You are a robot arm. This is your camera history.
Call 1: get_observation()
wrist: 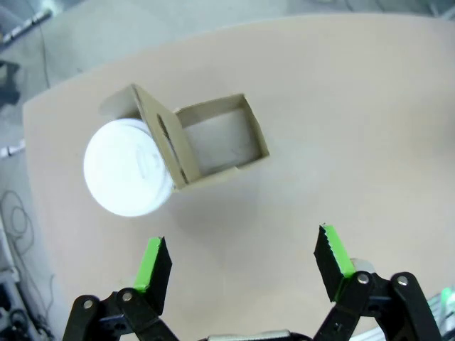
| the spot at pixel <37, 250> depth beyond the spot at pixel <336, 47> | 94.0 cm |
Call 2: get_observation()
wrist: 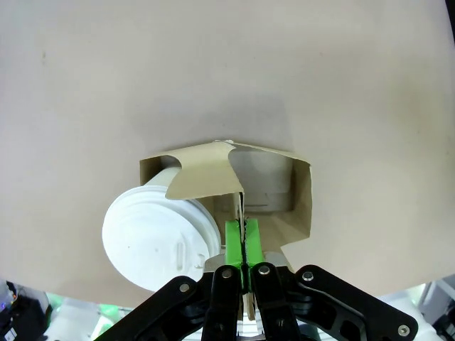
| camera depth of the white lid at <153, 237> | 16.9 cm |
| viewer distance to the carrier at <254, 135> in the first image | 39.2 cm |
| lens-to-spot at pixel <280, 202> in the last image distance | 34.9 cm |
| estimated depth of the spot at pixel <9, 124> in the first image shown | 133.6 cm |
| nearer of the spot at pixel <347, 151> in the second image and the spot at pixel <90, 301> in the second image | the spot at pixel <347, 151> in the second image |
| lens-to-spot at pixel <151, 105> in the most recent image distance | 32.4 cm |
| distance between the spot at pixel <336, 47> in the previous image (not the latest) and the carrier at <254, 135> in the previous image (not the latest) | 22.3 cm |
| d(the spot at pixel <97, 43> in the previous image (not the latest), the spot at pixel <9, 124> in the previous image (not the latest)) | 88.6 cm |
